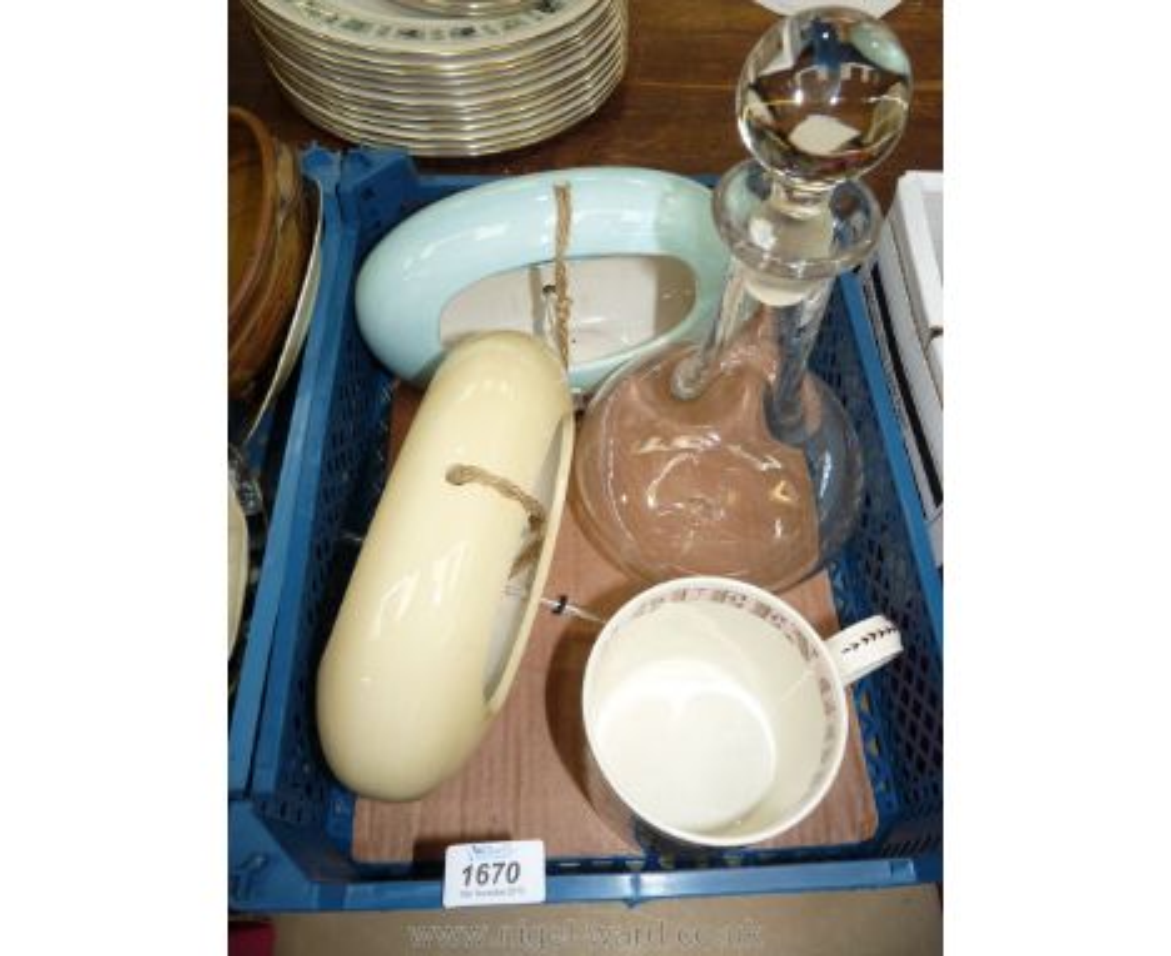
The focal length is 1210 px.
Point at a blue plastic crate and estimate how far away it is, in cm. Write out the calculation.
Pixel: (326, 554)
Edges: (273, 539), (942, 734)
Size in the image = √((942 − 273)² + (734 − 539)²) = 697 px
True size ≈ 29.0 cm
Distance = focal length × true size ÷ size in the image = 1210 × 29.0 ÷ 697 = 50.3 cm
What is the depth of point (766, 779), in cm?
49.3
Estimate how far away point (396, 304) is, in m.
0.534
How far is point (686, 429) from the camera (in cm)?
52.2
